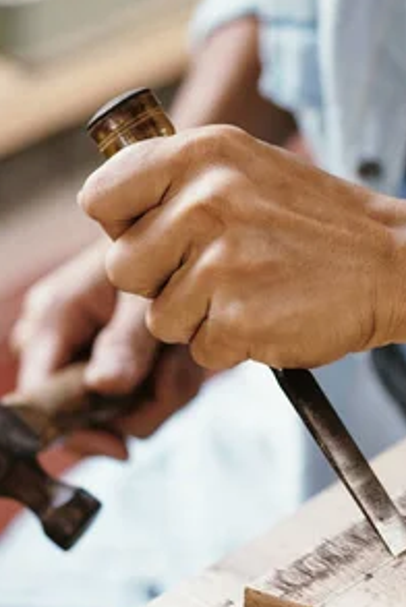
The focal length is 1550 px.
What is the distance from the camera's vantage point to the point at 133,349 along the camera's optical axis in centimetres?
124

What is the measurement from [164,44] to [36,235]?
0.60 metres

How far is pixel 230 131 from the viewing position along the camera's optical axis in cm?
92

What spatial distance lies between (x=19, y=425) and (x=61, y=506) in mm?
70

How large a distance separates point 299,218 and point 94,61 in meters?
1.36

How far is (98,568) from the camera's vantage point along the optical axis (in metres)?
1.35

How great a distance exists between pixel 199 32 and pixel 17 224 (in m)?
1.29

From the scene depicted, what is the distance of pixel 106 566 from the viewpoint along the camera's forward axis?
1.35 meters

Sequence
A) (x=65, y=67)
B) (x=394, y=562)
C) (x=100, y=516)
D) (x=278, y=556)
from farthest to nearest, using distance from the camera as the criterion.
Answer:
(x=65, y=67) > (x=100, y=516) > (x=278, y=556) > (x=394, y=562)

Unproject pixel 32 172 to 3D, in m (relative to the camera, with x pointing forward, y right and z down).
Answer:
(2.90, -0.32, -0.24)

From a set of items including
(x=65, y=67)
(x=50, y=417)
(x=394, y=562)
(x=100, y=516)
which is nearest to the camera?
(x=394, y=562)

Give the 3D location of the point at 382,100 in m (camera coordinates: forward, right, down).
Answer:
(1.37, 0.16, -0.18)

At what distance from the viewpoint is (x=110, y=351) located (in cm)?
124

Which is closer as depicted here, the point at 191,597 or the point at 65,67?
the point at 191,597

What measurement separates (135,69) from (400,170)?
1.01 m

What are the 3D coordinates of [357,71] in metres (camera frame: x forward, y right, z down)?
(1.36, 0.14, -0.20)

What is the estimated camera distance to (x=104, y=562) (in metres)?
1.36

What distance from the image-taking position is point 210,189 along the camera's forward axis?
0.89 metres

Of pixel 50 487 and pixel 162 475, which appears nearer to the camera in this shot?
pixel 50 487

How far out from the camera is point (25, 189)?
9.43 ft

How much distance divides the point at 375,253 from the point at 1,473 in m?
0.35

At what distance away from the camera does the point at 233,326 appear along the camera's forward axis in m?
0.90
